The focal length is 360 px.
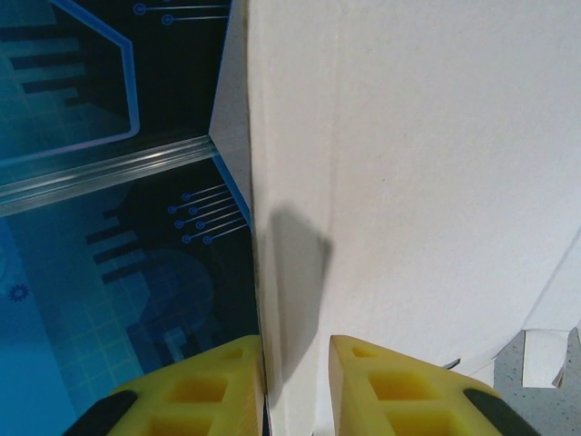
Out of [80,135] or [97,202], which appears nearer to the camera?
[80,135]

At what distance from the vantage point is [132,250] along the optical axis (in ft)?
2.261

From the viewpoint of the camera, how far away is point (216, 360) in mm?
76

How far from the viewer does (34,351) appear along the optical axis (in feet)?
1.881

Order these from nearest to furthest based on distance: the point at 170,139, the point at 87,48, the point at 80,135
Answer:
the point at 87,48 < the point at 80,135 < the point at 170,139

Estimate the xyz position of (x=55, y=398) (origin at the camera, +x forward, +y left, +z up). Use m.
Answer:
(0.556, 0.374, -0.279)

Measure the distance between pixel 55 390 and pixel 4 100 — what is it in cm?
44.7

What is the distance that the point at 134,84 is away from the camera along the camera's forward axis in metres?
0.589

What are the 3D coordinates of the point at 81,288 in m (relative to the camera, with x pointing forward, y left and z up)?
(0.634, 0.379, -0.120)

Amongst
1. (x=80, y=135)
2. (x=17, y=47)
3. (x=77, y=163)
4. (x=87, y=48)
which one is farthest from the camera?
(x=77, y=163)

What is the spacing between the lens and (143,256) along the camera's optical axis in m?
0.691

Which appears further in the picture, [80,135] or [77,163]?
[77,163]

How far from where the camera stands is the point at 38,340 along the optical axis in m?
0.582

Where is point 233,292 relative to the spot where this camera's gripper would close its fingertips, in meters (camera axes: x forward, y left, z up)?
(0.627, 0.119, -0.109)

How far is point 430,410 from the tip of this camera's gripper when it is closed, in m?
0.041

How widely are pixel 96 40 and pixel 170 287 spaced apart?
0.428m

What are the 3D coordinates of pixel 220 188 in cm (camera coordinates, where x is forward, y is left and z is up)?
(81.1, 16.3, 7.6)

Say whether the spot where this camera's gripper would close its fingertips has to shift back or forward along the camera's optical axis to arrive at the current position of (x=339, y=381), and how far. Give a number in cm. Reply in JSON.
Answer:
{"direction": "back", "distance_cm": 1.8}

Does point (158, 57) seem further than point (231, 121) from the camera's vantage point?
No

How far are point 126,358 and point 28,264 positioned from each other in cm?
24.2

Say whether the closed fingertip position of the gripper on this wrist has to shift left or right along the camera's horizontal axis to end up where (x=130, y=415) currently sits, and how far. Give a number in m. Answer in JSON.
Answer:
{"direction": "left", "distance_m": 0.027}

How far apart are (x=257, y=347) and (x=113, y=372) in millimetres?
633

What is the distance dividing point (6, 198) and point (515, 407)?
824mm

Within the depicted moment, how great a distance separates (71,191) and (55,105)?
0.195 meters

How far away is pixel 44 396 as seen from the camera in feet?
1.815

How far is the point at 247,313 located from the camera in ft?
2.331

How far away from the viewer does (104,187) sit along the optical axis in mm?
720
